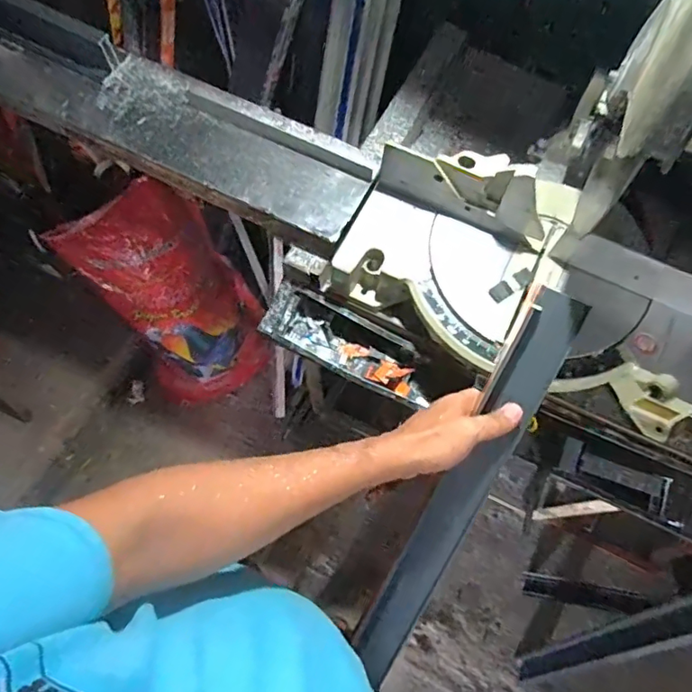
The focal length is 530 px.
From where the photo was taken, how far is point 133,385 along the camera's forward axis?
151.3 cm

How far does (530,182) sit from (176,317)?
80.6 cm

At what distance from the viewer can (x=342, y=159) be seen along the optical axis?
0.709 meters

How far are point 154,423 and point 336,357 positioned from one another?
1000mm

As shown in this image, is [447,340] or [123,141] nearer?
[447,340]

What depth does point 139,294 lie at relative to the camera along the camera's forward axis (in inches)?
42.81

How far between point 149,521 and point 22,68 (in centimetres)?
113.9

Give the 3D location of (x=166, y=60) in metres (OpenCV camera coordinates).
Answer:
(-0.316, -0.501, 0.925)

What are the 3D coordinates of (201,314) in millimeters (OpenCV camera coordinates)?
(-320, -71, 1165)

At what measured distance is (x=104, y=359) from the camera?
1.496m

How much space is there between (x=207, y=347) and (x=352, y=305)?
63.8cm

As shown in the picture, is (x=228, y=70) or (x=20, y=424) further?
(x=20, y=424)

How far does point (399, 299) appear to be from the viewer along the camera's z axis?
69.8 centimetres

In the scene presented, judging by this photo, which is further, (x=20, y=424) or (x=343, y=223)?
(x=20, y=424)

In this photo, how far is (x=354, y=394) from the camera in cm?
125.3

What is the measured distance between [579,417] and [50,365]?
1.375 meters

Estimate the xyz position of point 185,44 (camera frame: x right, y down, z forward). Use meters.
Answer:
(-0.290, -0.544, 0.950)

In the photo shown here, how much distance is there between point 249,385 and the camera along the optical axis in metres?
1.441

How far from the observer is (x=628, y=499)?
0.645 metres

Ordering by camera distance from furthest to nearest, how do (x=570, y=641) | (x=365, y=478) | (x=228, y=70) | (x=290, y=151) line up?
(x=570, y=641), (x=228, y=70), (x=290, y=151), (x=365, y=478)

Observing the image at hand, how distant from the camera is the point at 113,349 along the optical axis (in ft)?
4.912

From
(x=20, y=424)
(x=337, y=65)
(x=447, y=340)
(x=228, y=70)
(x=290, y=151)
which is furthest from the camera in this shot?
(x=20, y=424)

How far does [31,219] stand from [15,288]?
20.0 centimetres
